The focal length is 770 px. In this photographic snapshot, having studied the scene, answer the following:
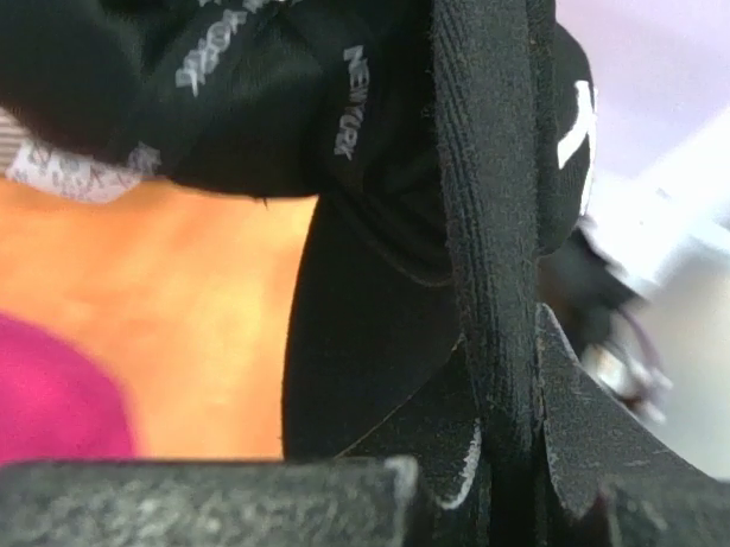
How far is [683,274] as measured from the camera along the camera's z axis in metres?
0.830

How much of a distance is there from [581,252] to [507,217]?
0.502m

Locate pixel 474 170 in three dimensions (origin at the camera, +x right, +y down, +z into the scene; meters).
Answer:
(0.013, -0.012, 0.089)

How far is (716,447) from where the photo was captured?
67.5 cm

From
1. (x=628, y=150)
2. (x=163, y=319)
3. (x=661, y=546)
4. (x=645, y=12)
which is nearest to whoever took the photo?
(x=661, y=546)

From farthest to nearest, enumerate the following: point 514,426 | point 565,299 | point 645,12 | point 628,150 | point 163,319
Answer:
point 628,150
point 645,12
point 163,319
point 565,299
point 514,426

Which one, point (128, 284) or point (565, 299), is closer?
point (565, 299)

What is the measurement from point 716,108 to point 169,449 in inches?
25.77

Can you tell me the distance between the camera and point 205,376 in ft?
2.057

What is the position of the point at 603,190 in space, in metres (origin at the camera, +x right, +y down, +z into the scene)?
(0.187, -0.065, 0.580)

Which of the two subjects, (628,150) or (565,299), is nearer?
(565,299)

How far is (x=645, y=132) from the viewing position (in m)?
0.856

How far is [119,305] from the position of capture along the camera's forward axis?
0.657 meters

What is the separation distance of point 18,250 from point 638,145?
25.07 inches

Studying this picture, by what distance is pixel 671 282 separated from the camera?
0.816m

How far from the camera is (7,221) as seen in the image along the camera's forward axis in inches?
27.15

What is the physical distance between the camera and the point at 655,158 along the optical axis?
877mm

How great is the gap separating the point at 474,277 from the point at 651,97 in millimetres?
818

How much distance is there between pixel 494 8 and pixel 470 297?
0.118 feet

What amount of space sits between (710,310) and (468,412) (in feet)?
2.611

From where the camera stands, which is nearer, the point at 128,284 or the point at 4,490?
the point at 4,490

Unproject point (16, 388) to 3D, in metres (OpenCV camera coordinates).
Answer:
(-0.134, 0.045, 0.340)

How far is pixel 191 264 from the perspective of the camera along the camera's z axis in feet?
2.292
